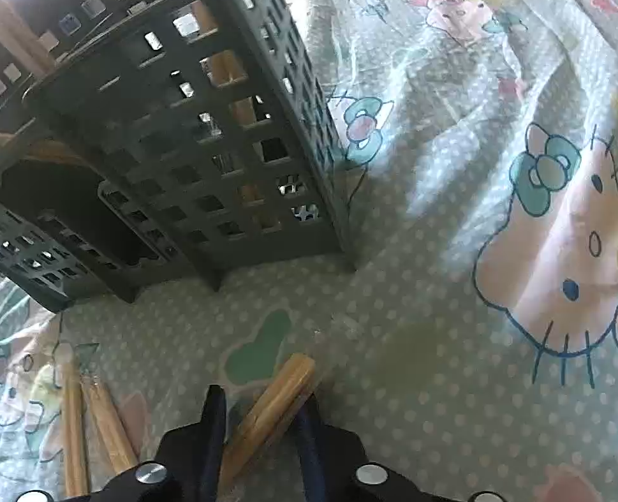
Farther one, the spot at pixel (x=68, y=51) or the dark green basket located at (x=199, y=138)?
The spot at pixel (x=68, y=51)
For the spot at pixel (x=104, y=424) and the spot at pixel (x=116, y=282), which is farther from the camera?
The spot at pixel (x=116, y=282)
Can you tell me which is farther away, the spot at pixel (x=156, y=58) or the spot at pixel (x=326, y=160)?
The spot at pixel (x=326, y=160)
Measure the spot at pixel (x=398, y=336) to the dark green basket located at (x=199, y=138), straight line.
81 mm
